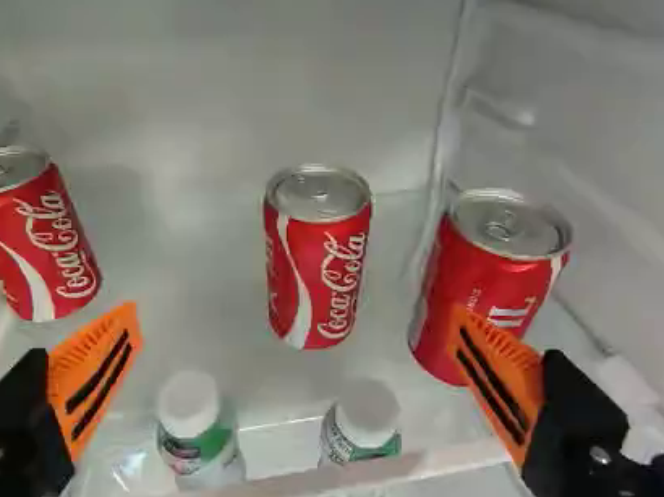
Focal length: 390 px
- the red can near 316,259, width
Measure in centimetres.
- 5.5 cm
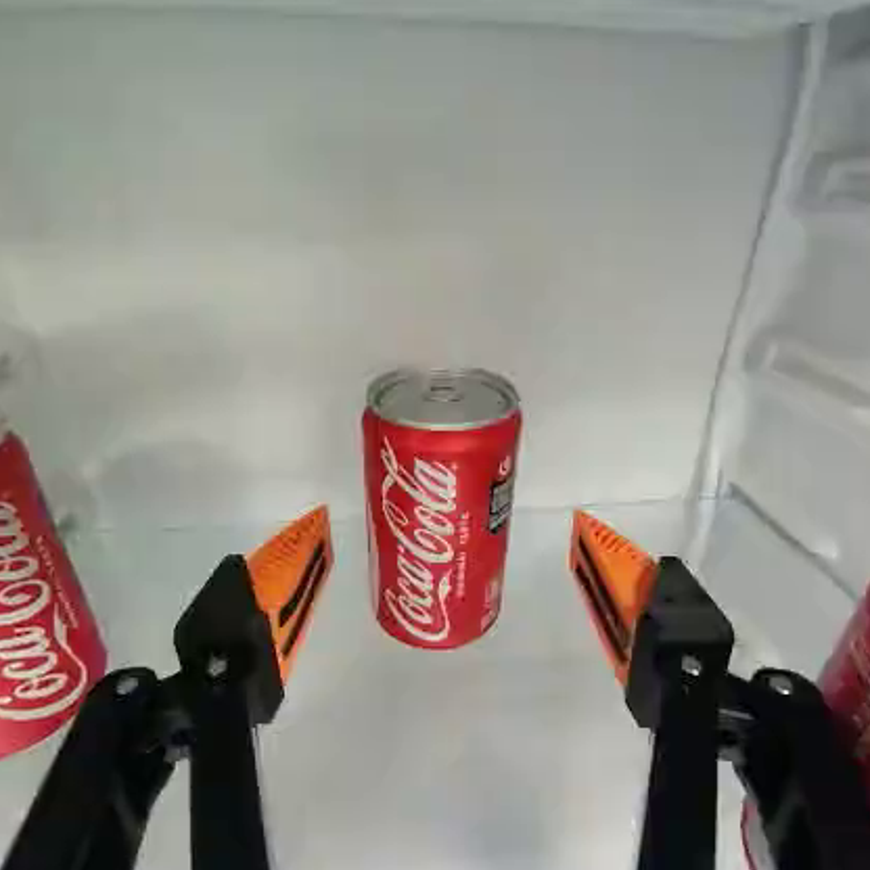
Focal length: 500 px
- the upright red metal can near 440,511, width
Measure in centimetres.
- 5.3 cm
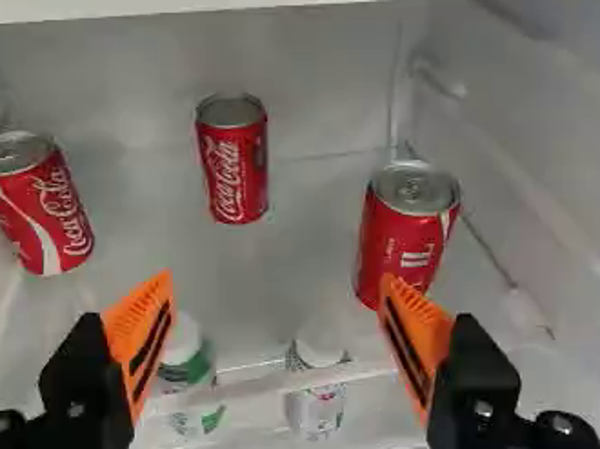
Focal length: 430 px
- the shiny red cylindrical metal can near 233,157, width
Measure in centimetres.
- 5.4 cm
